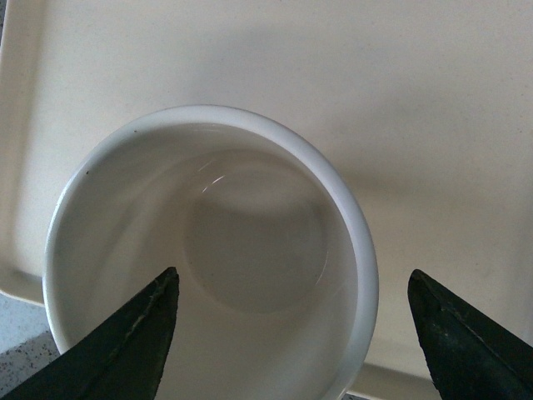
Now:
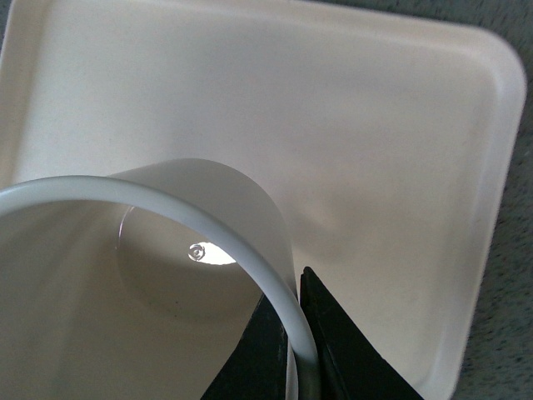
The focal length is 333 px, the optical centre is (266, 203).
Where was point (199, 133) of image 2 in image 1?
[224, 84]
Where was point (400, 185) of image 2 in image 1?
[477, 121]
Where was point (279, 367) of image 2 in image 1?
on the gripper
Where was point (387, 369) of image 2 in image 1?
on the gripper
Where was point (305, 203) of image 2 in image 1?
[357, 155]
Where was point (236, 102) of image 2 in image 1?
[264, 42]
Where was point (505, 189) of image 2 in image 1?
out of view
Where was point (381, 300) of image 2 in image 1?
[461, 266]
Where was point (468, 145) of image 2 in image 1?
out of view
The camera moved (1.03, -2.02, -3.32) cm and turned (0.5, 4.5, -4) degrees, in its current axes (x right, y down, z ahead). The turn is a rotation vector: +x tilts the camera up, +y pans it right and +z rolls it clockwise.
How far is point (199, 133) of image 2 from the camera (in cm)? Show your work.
Same point in image 1: (224, 84)
Lens distortion: small
With the camera's turn undone = (224, 84) rotated by (-0.5, -4.5, 4) degrees = (206, 82)
Parallax in y = 82 - 133 = -51 px
Pixels from centre = 82 - 203 = -121 px
Depth = (focal length * move down - pixels from centre * move ahead) / parallax = (333 * (-2.02) - (-121) * (-3.32)) / (-51) = (-672.66 - 401.72) / (-51) = -1074.38 / (-51) = 21.1 cm
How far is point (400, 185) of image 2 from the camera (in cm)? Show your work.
Same point in image 1: (477, 121)
Lens distortion: small
With the camera's turn undone = (477, 121) rotated by (-0.5, -4.5, 4) degrees = (446, 141)
Parallax in x = 446 - 400 = 46 px
Pixels from centre = 446 - 266 = 180 px
Depth = (focal length * move right - pixels from centre * move ahead) / parallax = (333 * 1.03 - 180 * (-3.32)) / 46 = (342.99 - (-597.6)) / 46 = 940.59 / 46 = 20.4 cm
